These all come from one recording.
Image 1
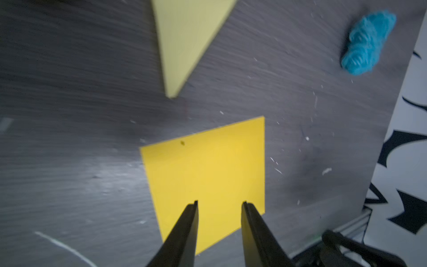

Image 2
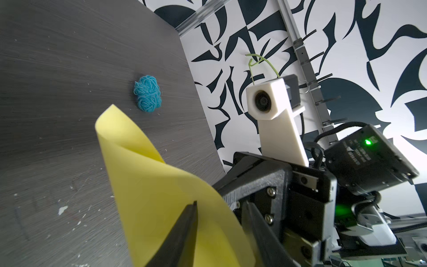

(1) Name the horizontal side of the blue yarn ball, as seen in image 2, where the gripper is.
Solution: right
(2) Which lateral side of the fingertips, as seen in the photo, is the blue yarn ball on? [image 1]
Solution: right
